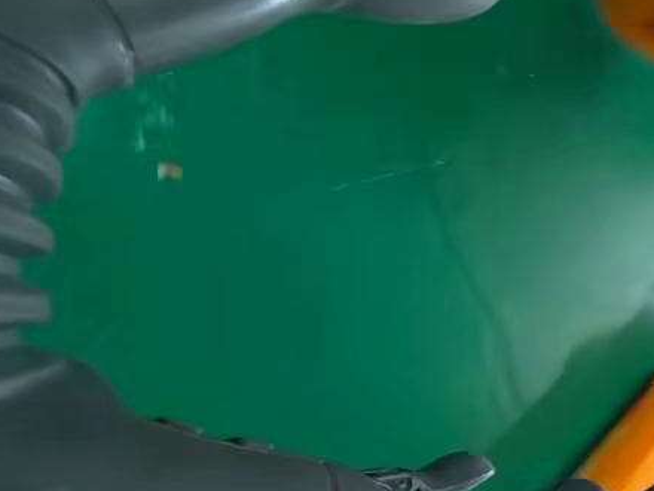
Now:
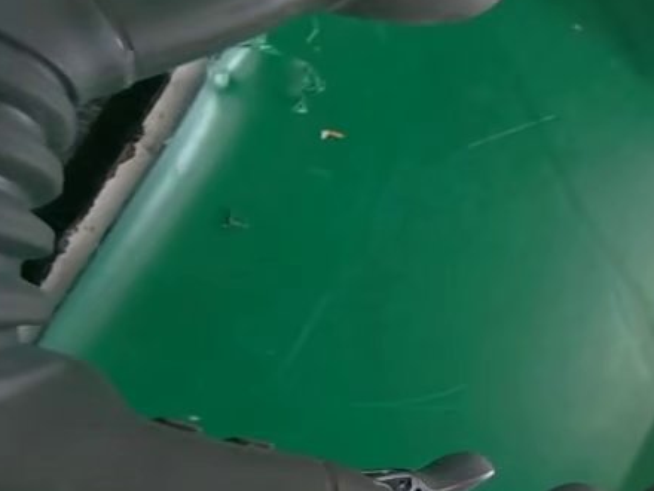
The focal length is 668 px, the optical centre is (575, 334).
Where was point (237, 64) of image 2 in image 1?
hidden
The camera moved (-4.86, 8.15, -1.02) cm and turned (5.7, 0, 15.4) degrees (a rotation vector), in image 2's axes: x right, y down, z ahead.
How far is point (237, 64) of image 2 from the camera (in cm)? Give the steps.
In image 1: hidden, so can't triangulate
Estimated depth ≈ 20.1 cm
